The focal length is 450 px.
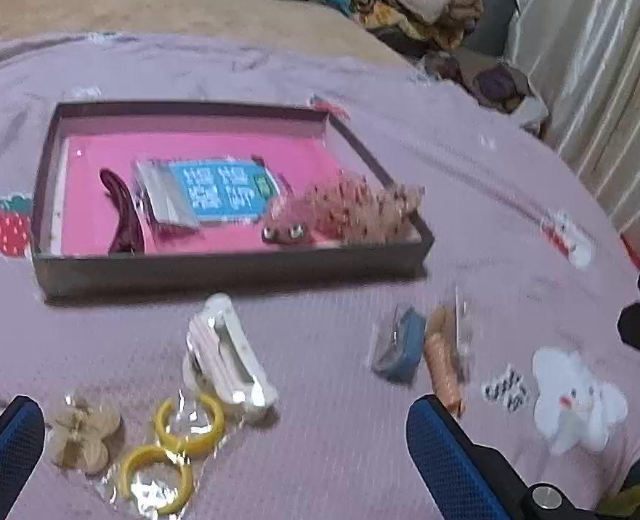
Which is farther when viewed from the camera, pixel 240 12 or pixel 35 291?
pixel 240 12

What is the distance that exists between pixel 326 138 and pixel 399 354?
30.6cm

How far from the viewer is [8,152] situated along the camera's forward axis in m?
0.331

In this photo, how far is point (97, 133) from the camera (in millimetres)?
398

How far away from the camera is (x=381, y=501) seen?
230mm

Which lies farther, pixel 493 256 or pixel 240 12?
pixel 240 12

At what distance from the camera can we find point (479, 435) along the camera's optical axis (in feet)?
0.938

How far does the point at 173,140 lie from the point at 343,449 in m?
0.335

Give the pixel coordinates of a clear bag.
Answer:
(169,460)

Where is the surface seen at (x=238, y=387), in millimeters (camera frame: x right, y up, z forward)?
(-43, -69, 233)

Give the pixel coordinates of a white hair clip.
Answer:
(227,351)

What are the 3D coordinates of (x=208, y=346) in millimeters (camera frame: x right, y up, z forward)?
(-62, -49, 244)

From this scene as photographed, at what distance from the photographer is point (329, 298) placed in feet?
1.077

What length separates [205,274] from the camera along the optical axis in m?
0.286

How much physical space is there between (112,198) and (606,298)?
563 millimetres

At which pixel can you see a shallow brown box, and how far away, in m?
[224,271], 0.290 m

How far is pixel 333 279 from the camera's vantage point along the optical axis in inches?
13.45

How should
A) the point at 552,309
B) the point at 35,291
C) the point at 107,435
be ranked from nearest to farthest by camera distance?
the point at 107,435 → the point at 35,291 → the point at 552,309

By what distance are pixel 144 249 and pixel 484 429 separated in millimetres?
279

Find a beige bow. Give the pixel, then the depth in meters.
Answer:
[83,435], 0.190 meters

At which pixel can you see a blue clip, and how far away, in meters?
(398, 344), 0.290 meters

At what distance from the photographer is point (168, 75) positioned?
527 millimetres
